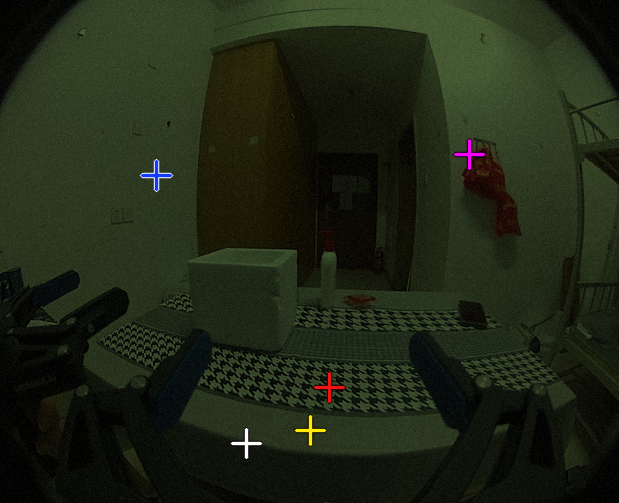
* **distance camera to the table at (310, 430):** 9 inches
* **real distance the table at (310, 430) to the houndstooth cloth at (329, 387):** 3 inches
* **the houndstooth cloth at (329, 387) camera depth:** 12 inches
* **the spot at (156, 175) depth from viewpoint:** 47 inches
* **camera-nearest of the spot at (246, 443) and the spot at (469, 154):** the spot at (246, 443)
